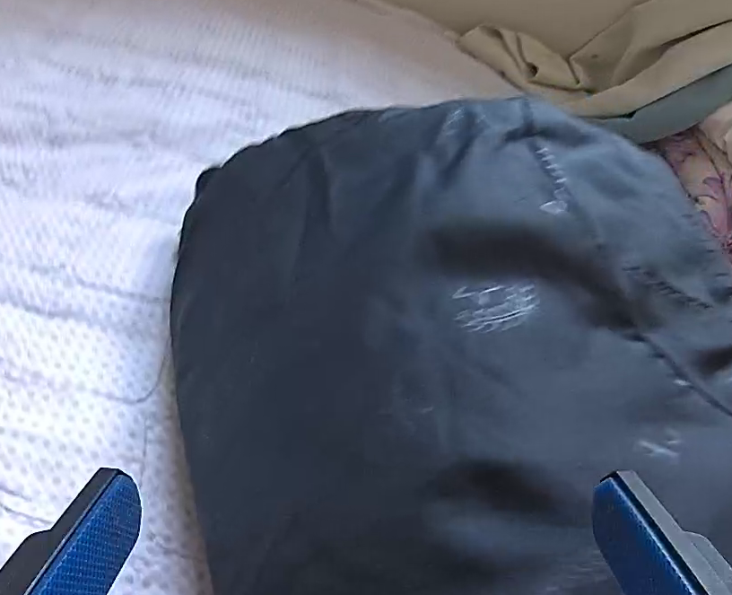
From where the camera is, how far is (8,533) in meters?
0.179

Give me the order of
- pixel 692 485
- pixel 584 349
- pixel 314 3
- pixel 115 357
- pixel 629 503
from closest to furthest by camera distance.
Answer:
1. pixel 629 503
2. pixel 692 485
3. pixel 584 349
4. pixel 115 357
5. pixel 314 3

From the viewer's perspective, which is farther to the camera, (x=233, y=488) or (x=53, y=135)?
(x=53, y=135)

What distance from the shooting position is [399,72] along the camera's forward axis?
641 millimetres

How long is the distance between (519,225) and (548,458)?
3.38 inches

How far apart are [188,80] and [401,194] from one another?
0.331 meters

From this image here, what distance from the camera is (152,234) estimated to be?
12.93 inches

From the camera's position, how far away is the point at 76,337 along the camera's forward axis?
0.849ft

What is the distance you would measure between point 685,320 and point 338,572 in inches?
5.52

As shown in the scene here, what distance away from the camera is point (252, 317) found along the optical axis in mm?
217

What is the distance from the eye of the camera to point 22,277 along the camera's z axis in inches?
10.51

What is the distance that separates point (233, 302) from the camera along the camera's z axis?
0.229m

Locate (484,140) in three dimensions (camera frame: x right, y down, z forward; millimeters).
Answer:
(50, -66, 223)

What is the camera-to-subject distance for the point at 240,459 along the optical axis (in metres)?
0.182

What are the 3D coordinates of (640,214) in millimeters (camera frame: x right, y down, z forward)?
(111, -34, 202)

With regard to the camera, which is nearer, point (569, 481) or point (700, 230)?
point (569, 481)

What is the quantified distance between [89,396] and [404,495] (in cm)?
17.6

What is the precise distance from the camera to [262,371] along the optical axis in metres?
0.198

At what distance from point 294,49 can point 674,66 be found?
1.954 feet

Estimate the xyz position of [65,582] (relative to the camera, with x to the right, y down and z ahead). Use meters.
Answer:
(-0.051, 0.047, 0.073)

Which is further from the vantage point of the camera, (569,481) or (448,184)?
(448,184)

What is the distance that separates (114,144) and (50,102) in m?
0.077

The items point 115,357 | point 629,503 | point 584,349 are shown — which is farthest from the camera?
point 115,357
